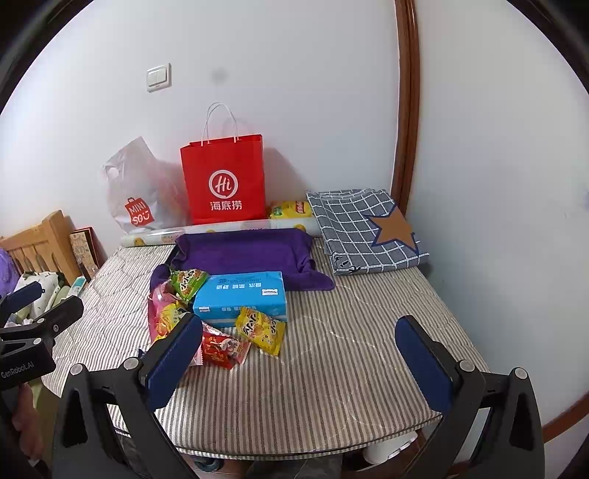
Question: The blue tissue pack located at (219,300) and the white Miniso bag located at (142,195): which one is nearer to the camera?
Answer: The blue tissue pack.

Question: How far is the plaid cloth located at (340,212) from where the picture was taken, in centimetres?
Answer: Around 64.4 centimetres.

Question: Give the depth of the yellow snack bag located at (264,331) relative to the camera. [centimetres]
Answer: Around 32.6 centimetres.

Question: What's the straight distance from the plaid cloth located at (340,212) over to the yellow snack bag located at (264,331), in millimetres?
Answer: Around 431 millimetres.

